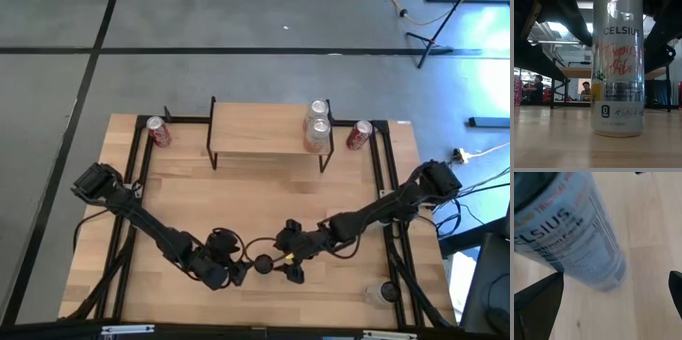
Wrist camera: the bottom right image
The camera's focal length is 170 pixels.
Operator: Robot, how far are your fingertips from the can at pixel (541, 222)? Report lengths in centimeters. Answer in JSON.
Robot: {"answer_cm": 6.5}
